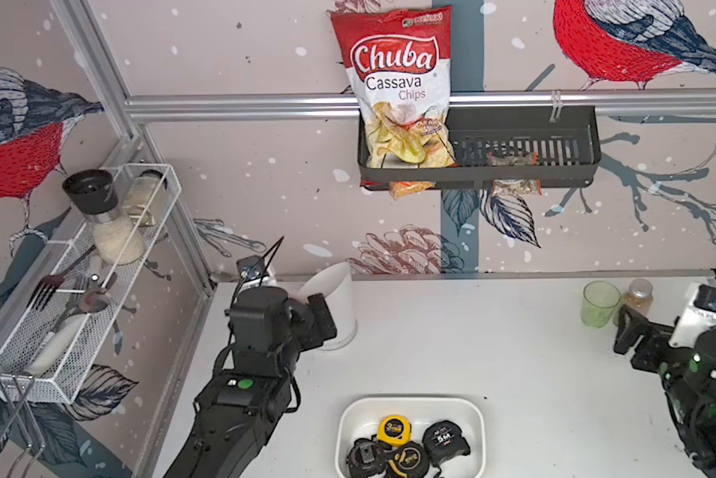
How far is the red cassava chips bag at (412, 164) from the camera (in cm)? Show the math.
Edges: (369, 166), (454, 163)
Real size ≈ 13.9 cm
Apparent size = sqrt((454 - 369)^2 + (166 - 163)^2) = 85 px
Focal length ≈ 550 px
Distance from the camera = focal length * real size / apparent size = 550 * 13.9 / 85 = 89.9 cm
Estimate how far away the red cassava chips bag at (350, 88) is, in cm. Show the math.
Edges: (331, 10), (369, 166)
Real size ≈ 24.5 cm
Apparent size = sqrt((369 - 331)^2 + (166 - 10)^2) = 161 px
Distance from the camera = focal length * real size / apparent size = 550 * 24.5 / 161 = 83.7 cm
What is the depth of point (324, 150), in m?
1.032
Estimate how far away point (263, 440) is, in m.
0.584
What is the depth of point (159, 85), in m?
0.938
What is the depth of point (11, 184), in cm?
74.0
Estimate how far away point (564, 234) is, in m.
1.228
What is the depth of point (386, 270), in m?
1.268
